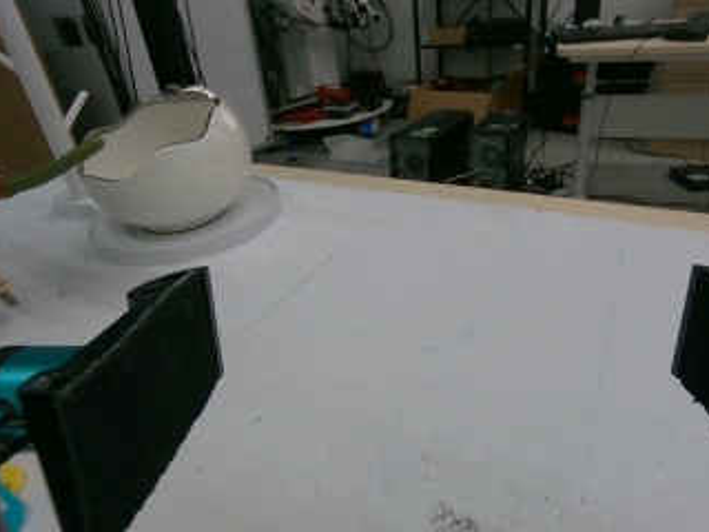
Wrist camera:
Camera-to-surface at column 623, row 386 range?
The surface at column 623, row 386 is at a depth of 0.23 m.
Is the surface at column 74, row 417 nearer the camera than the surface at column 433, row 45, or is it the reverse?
In the depth comparison of the surface at column 74, row 417 and the surface at column 433, row 45, the closer one is the surface at column 74, row 417.
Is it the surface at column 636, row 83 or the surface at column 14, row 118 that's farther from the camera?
Between the surface at column 636, row 83 and the surface at column 14, row 118, the greater distance from the camera belongs to the surface at column 636, row 83.
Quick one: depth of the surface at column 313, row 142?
The photo places the surface at column 313, row 142 at a depth of 2.93 m.
